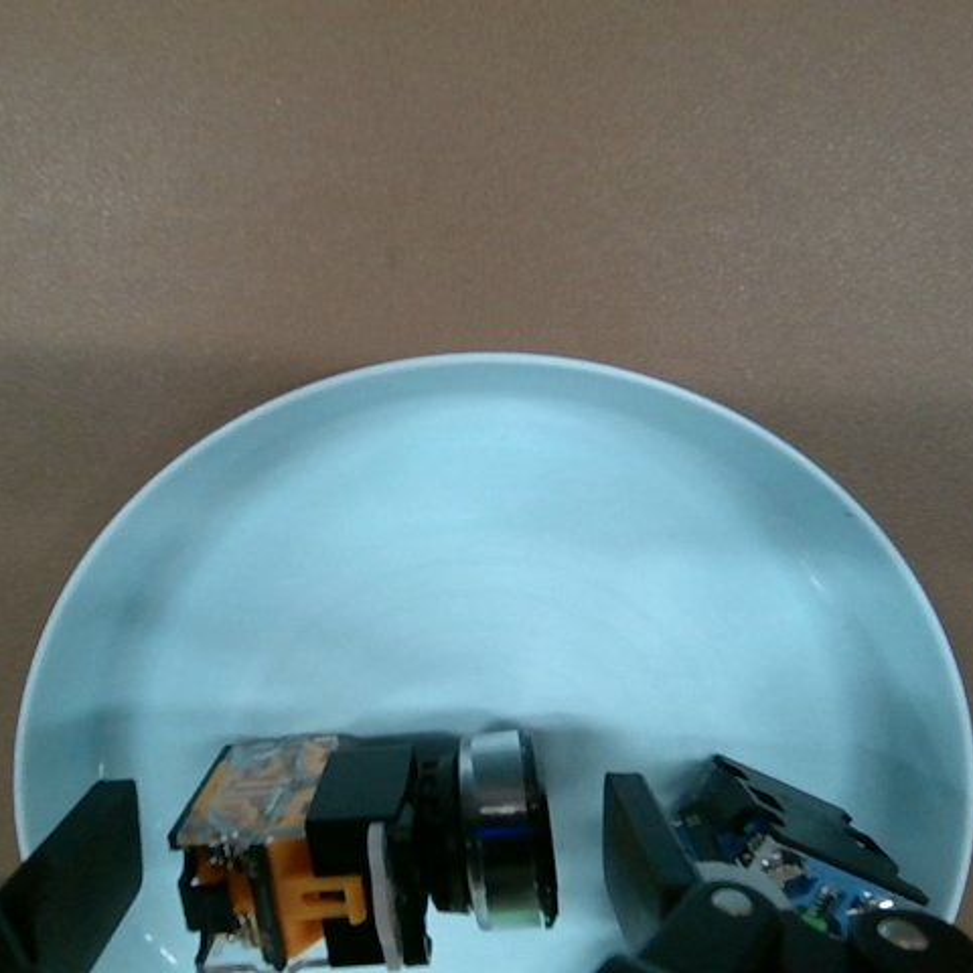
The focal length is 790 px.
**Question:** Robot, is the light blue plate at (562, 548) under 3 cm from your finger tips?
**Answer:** no

